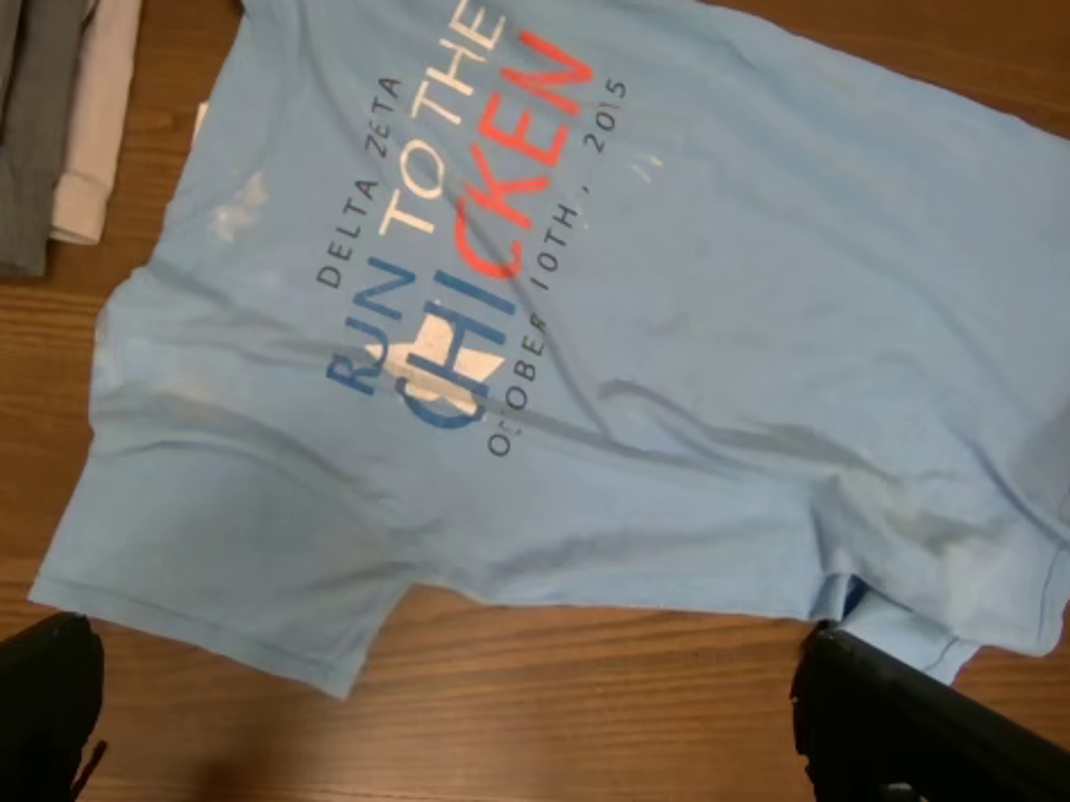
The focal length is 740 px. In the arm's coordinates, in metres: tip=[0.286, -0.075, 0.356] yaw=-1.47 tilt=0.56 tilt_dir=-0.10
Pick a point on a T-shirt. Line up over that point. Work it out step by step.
T-shirt: at (629, 313)
Where the gripper would land: (378, 503)
Error right in the image ~ 0.160 m
Error up in the image ~ 0.124 m
Image right, in the arm's axes = (cos(yaw), sin(yaw)) = (cos(-1.47), sin(-1.47)) = (0.101, -0.995)
Image up, in the arm's axes = (-sin(yaw), cos(yaw)) = (0.995, 0.101)
Move = error right * image right + error up * image up = 0.160 * (0.101, -0.995) + 0.124 * (0.995, 0.101) = (0.140, -0.147) m
Goal = tip + move = (0.286, -0.075) + (0.140, -0.147) = (0.426, -0.222) m
Distance to move = sqrt(0.140**2 + (-0.147)**2) = 0.203 m
Lined up to begin with (within 0.02 m)? 0.203 >= 0.02, so no
